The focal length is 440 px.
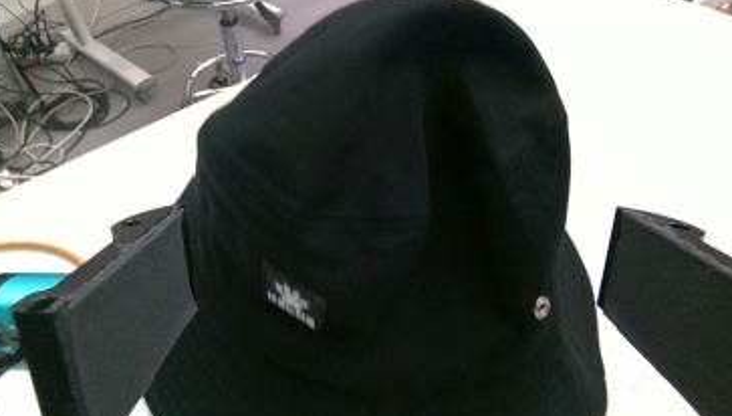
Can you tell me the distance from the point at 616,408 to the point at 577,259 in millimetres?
88

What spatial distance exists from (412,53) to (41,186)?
319 mm

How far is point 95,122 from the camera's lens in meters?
1.31

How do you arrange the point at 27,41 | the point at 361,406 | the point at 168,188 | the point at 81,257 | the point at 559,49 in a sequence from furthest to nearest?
the point at 27,41, the point at 559,49, the point at 168,188, the point at 81,257, the point at 361,406

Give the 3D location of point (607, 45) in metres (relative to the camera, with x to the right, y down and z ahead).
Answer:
(0.266, -0.179, 0.483)

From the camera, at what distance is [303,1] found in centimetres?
181.7

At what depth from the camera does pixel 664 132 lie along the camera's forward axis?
385 mm

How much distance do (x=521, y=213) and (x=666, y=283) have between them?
0.314ft

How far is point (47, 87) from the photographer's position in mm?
1399

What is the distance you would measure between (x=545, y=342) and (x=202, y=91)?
1.27 m

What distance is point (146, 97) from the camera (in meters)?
1.39

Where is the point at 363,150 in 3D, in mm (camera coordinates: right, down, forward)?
(-1, -22, 169)

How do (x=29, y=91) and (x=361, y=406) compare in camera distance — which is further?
(x=29, y=91)

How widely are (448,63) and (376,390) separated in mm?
148

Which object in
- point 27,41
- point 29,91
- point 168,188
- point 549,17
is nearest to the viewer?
point 168,188

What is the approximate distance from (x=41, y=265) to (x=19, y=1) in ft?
6.93

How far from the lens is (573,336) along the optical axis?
238mm

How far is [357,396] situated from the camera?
0.677ft

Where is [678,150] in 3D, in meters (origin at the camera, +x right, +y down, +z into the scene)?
(0.260, -0.048, 0.369)

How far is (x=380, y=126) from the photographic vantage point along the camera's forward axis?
16.6 centimetres

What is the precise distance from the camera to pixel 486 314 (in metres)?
0.20

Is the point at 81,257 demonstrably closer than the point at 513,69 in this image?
No

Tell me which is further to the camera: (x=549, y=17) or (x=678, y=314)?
(x=549, y=17)
